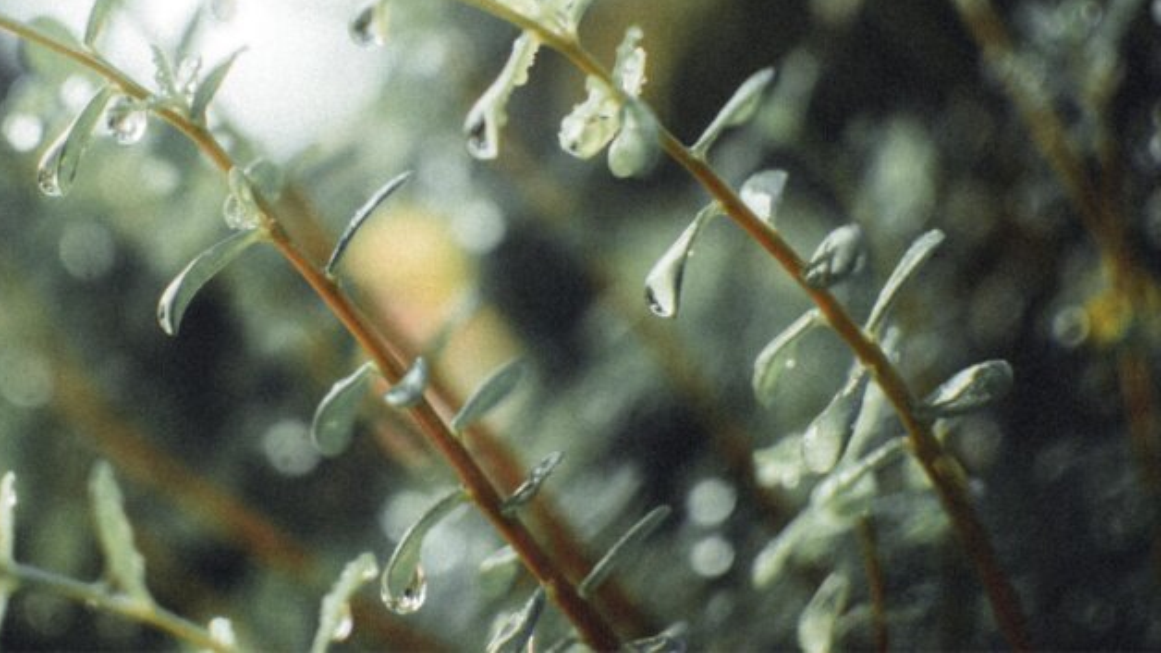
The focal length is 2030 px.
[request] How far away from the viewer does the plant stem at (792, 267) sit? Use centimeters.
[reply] 20.3 cm.
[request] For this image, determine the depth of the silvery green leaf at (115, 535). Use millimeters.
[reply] 215 mm.
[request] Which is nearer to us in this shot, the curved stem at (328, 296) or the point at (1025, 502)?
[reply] The curved stem at (328, 296).
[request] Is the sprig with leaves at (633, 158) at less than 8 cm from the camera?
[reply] No.
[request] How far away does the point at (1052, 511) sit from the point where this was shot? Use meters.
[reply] 0.290 m.
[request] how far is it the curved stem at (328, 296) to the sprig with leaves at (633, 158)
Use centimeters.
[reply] 3.4 cm.
